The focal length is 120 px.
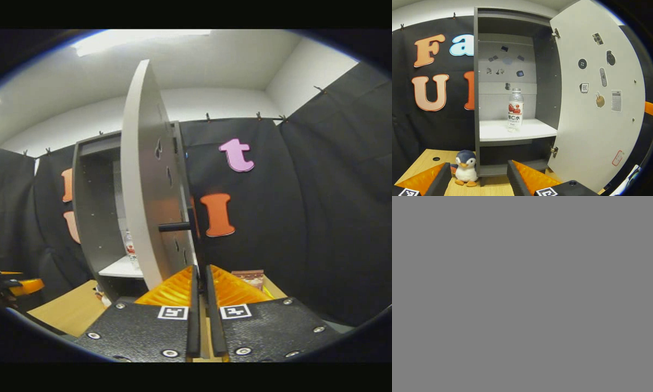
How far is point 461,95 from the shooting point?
2.422ft

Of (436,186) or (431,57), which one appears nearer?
(436,186)

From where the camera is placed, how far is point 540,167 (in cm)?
48.3

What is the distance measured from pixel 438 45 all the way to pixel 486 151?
94.8 cm

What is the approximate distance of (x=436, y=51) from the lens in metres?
0.675

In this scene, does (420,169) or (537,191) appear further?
(420,169)

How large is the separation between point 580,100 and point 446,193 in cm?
70.4

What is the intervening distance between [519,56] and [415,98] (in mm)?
837

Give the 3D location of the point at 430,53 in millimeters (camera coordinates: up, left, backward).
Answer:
(432, 657, -660)

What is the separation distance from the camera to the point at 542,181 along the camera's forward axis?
9.3 centimetres

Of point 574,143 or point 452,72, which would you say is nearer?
point 574,143

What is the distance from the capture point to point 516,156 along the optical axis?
1.876ft

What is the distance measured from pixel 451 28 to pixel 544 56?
782 millimetres

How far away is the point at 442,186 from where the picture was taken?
7.1cm

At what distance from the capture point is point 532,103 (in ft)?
2.471

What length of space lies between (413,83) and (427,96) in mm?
186

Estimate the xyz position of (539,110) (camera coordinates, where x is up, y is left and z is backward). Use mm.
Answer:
(-85, -103, -719)

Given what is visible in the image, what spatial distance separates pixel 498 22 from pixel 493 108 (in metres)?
0.552

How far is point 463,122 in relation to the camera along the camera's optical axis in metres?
0.748

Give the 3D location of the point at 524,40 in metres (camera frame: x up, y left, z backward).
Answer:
(0.431, -0.045, -0.724)

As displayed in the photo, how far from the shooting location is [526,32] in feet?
2.151
